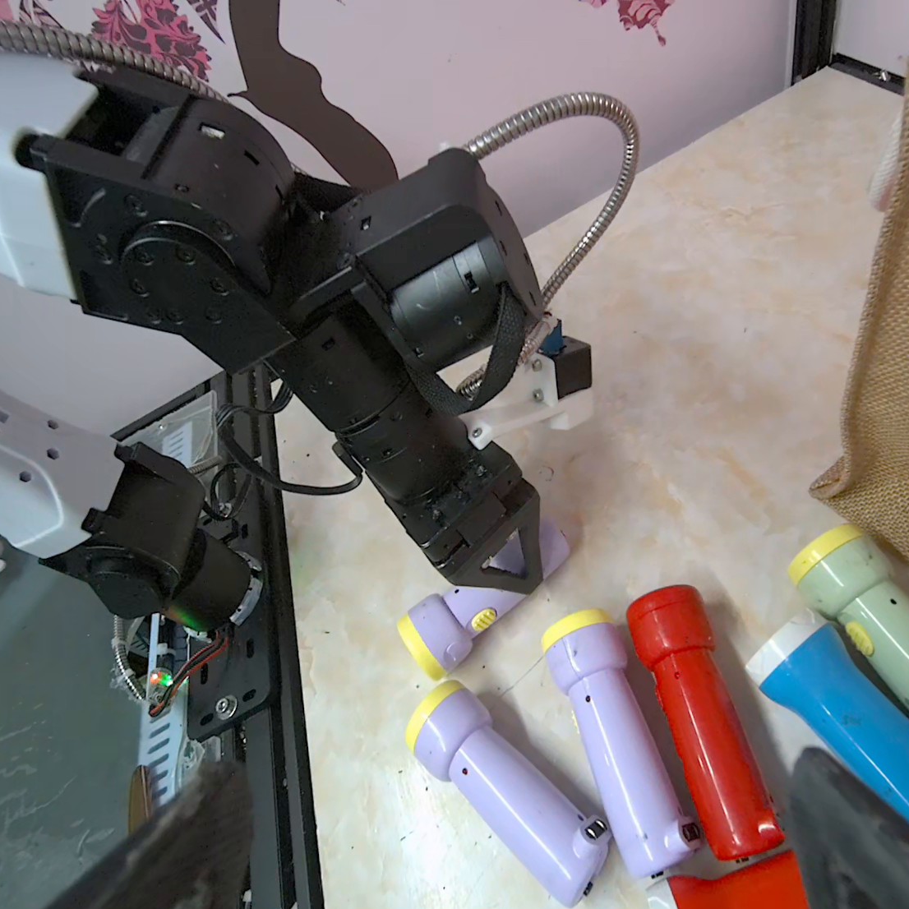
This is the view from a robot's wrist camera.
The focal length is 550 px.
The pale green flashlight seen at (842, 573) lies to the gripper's right.
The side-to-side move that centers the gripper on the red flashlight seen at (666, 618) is 80 mm to the right.
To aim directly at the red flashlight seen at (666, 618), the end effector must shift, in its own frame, down.
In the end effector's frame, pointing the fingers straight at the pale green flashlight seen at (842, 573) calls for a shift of 167 mm to the right and 84 mm down.
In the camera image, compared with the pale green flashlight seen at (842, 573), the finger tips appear lower.
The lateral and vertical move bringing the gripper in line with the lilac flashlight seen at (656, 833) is 64 mm to the right and 170 mm down.
